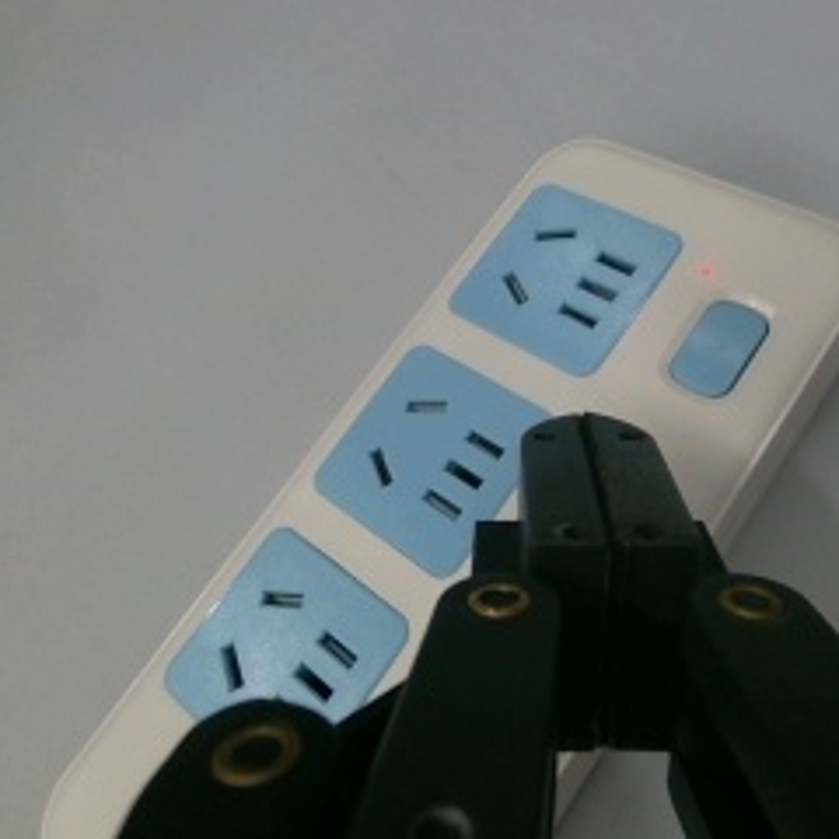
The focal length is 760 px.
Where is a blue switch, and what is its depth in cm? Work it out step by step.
Location: (718, 351)
Edges: (693, 332), (746, 366)
Span in pixels = sqrt((746 - 693)^2 + (366 - 332)^2) = 63 px
Real span ≈ 1.1 cm
Depth = focal length * real span / span in pixels = 760 * 1.1 / 63 = 13.3 cm
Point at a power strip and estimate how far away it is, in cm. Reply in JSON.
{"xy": [644, 302], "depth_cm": 13.6}
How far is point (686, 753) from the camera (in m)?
0.069
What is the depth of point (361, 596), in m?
0.127
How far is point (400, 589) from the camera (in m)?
0.126
